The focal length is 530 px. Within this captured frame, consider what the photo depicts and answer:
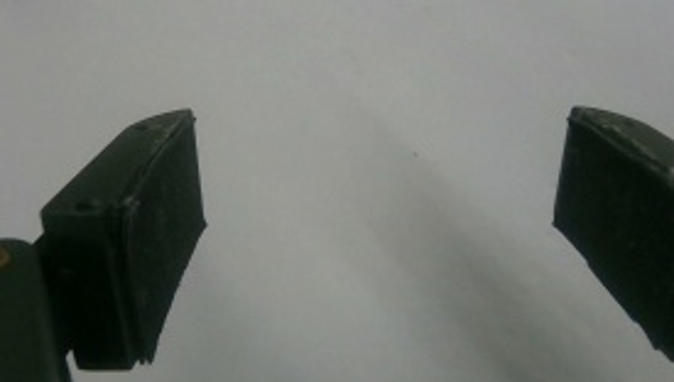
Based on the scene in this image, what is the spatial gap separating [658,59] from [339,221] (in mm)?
110

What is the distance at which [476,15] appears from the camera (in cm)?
18.3

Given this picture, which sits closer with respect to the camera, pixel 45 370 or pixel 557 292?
pixel 45 370

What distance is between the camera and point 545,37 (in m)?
0.172

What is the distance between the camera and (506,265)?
5.66 inches

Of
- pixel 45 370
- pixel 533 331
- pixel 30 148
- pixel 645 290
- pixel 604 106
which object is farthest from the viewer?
pixel 30 148

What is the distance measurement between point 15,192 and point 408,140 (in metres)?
0.143

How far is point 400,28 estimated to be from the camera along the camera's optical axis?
189 millimetres

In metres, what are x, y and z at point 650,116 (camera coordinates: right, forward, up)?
(0.092, 0.153, 0.022)

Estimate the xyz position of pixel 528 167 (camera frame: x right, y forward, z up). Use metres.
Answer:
(0.056, 0.155, 0.007)

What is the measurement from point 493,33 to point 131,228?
146 mm

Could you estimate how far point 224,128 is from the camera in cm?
18.7

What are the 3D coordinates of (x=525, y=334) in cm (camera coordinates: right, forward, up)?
(4.7, 13.5, -3.6)

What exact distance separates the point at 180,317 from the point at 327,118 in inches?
3.04

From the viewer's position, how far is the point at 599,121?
89 millimetres

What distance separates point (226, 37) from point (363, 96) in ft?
0.213

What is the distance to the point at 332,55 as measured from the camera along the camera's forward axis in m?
0.190

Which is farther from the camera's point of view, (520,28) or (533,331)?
(520,28)

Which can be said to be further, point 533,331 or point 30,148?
point 30,148

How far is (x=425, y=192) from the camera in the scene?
159 mm

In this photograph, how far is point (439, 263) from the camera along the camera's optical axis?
0.486ft

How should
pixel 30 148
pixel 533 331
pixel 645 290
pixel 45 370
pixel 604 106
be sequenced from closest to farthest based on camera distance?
1. pixel 45 370
2. pixel 645 290
3. pixel 533 331
4. pixel 604 106
5. pixel 30 148

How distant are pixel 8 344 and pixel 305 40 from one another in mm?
158
